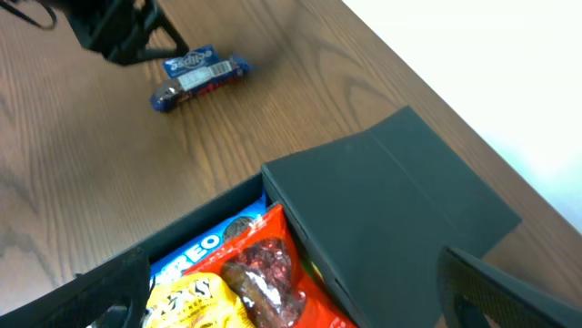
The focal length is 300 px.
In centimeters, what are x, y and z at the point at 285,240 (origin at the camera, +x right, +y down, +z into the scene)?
(-0.2, 7.1, 27.2)

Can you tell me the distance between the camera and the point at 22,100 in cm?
41.0

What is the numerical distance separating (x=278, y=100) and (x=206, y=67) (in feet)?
0.354

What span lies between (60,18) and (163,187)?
1.198 feet

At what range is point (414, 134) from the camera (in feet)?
1.315

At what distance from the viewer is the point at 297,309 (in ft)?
0.812

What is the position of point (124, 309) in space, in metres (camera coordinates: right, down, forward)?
(-0.047, 0.042, 0.084)

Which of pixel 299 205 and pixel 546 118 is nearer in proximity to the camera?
pixel 299 205

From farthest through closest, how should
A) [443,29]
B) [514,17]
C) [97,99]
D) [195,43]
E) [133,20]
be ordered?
[195,43]
[97,99]
[443,29]
[514,17]
[133,20]

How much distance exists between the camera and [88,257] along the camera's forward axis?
324mm

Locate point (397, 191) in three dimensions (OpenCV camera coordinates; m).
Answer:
(0.130, 0.035, 0.351)

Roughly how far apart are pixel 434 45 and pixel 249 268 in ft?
1.238

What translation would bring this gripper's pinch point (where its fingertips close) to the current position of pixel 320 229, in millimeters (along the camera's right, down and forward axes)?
(30, 26, 175)

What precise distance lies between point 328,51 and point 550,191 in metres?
0.351

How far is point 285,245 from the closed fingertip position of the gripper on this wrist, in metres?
0.180

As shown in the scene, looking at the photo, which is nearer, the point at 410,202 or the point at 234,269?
the point at 234,269

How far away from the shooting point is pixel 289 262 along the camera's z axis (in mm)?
267

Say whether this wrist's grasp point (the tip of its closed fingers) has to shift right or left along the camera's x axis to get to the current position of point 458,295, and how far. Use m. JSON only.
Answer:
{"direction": "right", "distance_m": 0.048}

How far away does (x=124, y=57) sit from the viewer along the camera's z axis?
27.1 cm

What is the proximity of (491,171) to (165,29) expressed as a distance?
16.45 inches

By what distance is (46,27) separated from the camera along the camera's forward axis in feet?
1.485

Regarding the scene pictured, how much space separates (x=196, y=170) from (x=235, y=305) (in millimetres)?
174

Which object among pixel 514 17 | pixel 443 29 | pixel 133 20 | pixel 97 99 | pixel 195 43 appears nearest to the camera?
pixel 133 20

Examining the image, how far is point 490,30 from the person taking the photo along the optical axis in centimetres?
33.9

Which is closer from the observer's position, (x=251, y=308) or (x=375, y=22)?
(x=251, y=308)

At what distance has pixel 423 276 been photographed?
11.24 inches

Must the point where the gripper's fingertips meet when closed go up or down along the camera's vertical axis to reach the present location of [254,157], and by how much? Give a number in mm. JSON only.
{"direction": "up", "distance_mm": 42}
